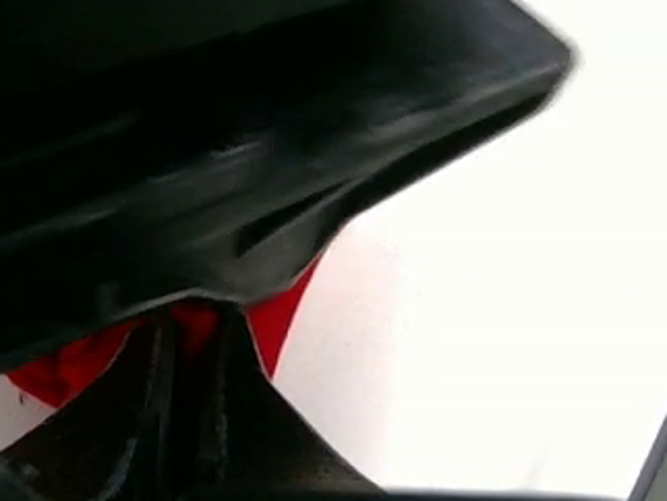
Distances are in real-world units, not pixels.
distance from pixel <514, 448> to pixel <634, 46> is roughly 12.2 cm
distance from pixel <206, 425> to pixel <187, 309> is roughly 4.4 cm
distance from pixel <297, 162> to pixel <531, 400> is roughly 17.4 cm
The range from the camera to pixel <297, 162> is 7.5 cm.
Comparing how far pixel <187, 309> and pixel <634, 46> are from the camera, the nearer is pixel <187, 309>.
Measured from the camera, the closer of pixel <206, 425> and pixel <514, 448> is pixel <206, 425>.
